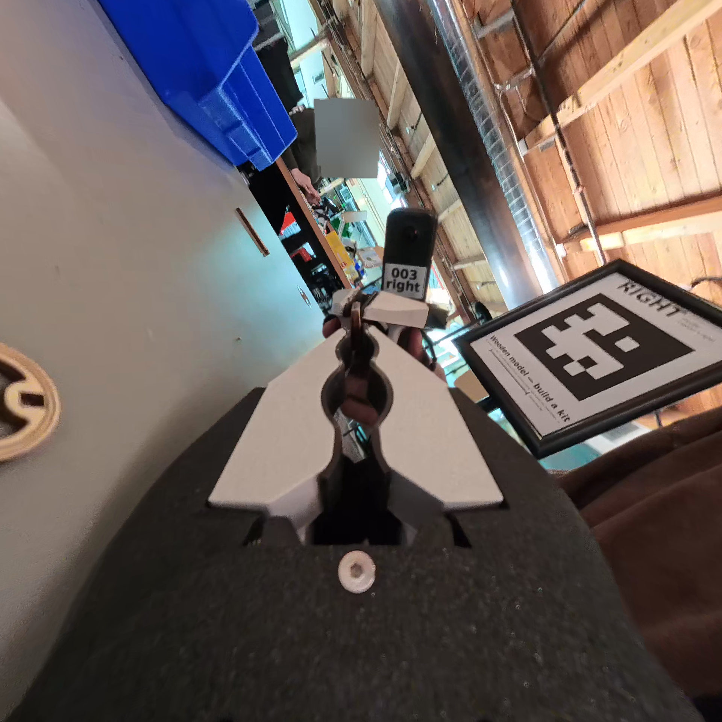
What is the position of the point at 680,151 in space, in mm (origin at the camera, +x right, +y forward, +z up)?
(2530, 2402, 1659)

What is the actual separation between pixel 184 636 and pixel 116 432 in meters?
0.05

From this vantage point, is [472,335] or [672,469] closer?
[672,469]

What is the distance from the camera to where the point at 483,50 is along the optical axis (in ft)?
10.82

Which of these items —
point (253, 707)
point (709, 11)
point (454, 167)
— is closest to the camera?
point (253, 707)

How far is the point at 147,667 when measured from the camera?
40 millimetres

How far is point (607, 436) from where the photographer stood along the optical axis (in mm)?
3909

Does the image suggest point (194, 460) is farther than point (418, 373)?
No

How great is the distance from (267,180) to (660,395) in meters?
1.82

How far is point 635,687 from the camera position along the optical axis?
0.04m

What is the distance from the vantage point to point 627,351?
41.6 centimetres

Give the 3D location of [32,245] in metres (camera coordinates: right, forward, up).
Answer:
(-0.088, 0.081, 0.031)

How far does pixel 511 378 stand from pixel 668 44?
10.017 ft

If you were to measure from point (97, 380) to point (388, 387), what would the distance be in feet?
0.26

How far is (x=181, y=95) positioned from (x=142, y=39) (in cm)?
4.4

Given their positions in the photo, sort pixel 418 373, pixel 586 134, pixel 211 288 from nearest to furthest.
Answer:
pixel 418 373
pixel 211 288
pixel 586 134

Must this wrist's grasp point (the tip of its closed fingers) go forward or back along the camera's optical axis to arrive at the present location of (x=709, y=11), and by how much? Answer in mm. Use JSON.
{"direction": "forward", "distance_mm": 1534}

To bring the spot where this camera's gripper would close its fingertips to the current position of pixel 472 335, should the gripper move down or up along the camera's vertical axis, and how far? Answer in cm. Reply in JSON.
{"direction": "up", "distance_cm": 3.1}

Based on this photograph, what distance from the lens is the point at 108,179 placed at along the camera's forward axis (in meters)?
0.13

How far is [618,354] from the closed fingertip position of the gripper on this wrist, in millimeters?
445

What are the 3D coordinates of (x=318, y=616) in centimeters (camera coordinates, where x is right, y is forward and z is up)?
(-0.6, 4.5, -3.8)

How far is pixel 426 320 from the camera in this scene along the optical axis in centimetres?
20.3

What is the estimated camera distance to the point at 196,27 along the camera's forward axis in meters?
0.24

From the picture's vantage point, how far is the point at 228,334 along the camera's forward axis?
0.16 meters

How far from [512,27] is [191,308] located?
15.836 feet

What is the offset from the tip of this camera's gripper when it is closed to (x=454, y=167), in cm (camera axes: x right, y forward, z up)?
(116.3, 361.9, 239.4)
